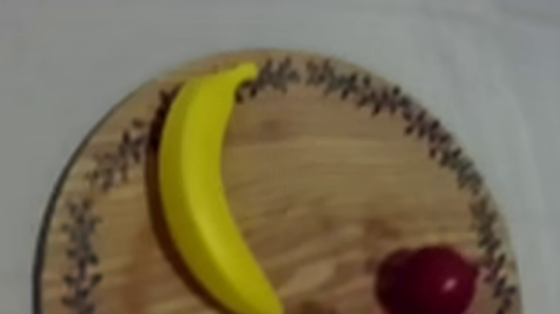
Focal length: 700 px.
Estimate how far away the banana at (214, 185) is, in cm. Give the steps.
True size ≈ 13.1 cm
Edges: (203, 77), (227, 306)
Size in pixels = √((227 − 203)² + (306 − 77)²) = 230 px
Depth = focal length × true size ÷ size in pixels = 700 × 13.1 ÷ 230 = 39.9 cm
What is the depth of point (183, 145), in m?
0.373
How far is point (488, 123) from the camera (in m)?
0.542
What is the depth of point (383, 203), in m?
0.473
